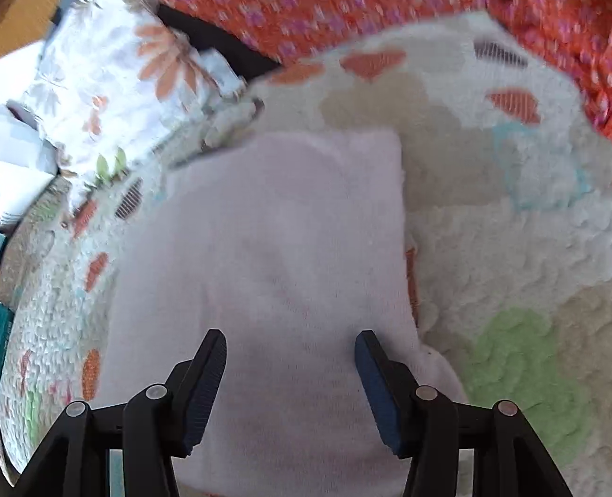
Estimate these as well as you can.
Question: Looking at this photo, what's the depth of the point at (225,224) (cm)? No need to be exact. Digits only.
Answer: 19

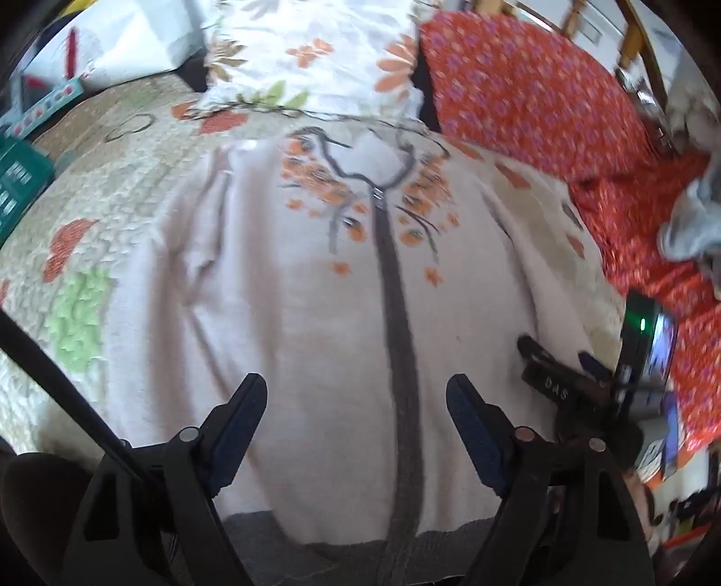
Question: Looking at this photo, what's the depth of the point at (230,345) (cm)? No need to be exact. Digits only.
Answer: 17

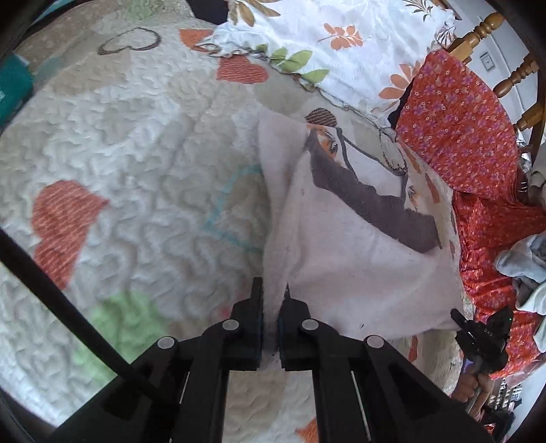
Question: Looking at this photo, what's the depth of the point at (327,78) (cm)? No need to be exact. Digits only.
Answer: 30

